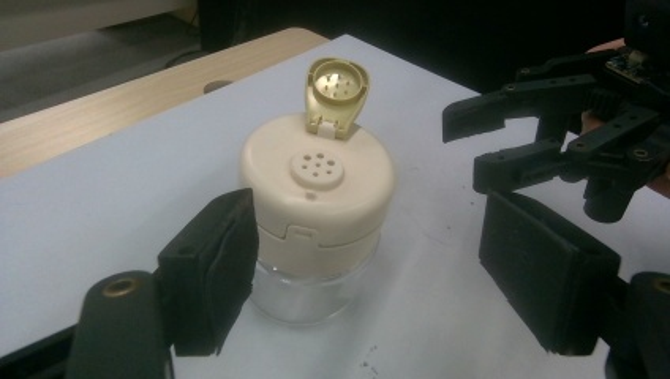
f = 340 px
Which one is more in the foreground, pixel <623, 157> or pixel <174, 255>? pixel <174, 255>
From the camera's viewpoint, is pixel <362, 221> closer in than pixel <514, 136>? (Y/N) Y
How far into the scene is pixel <624, 333>, counting from the camera? approximately 62 mm
How far is pixel <155, 63> from me, looking through this camera? approximately 1662 mm
please estimate depth for pixel <150, 93> approximately 405 mm
What is the direct line distance between pixel <174, 255> and pixel <514, 136>? approximately 457 mm
